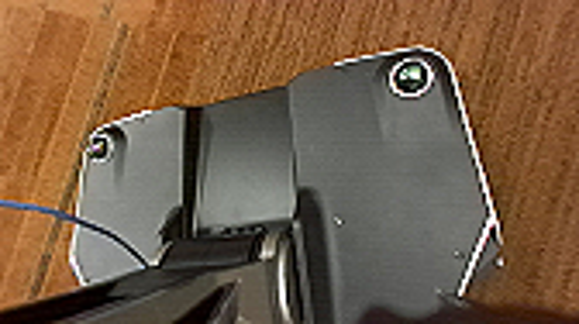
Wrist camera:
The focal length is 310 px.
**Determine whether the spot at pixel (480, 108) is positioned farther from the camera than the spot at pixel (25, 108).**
No

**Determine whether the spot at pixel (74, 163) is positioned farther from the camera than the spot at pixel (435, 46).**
Yes

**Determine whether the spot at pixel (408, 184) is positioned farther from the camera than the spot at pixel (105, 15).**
No

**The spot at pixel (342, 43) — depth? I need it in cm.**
The depth is 74.3 cm.

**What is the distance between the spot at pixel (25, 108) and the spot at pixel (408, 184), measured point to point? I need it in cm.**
Roughly 118.1 cm in a straight line.

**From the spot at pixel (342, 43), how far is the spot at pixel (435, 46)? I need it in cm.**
Best guess: 20.5 cm.

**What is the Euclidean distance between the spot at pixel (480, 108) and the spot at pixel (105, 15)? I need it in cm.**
Straight line: 106.1 cm.

